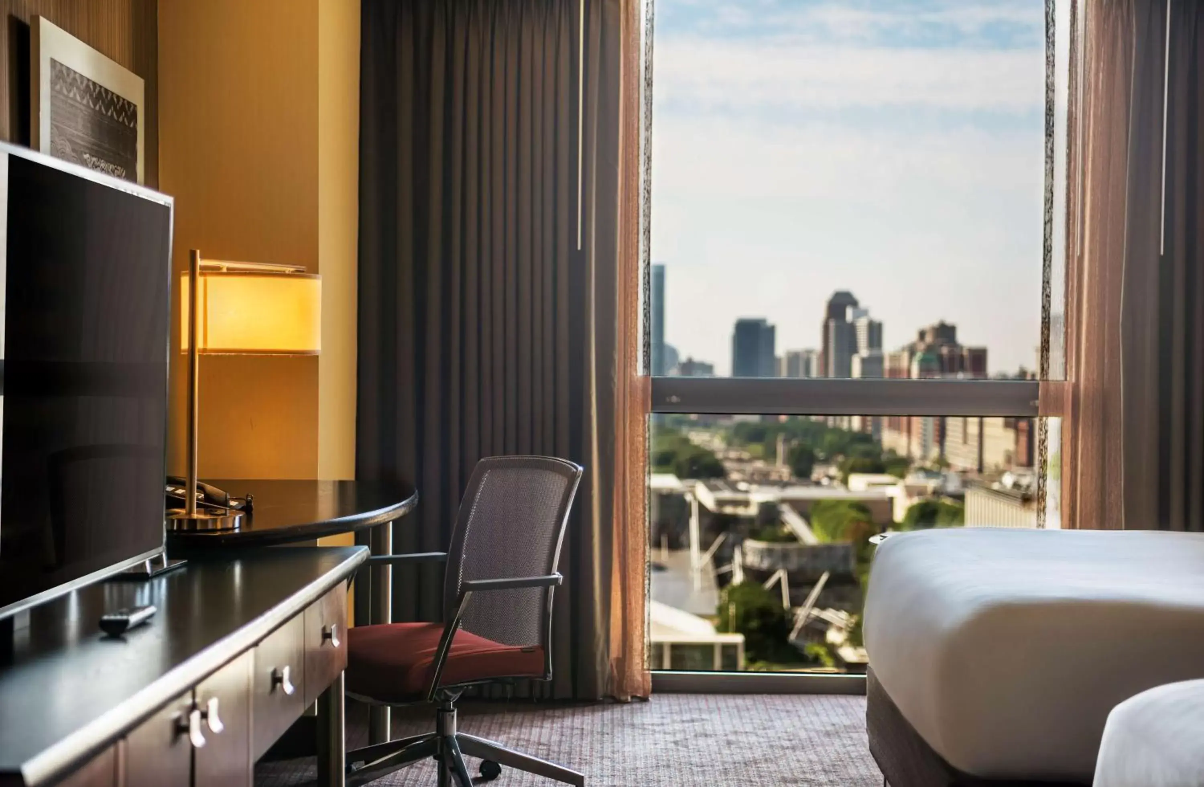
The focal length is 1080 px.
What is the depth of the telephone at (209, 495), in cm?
262.5
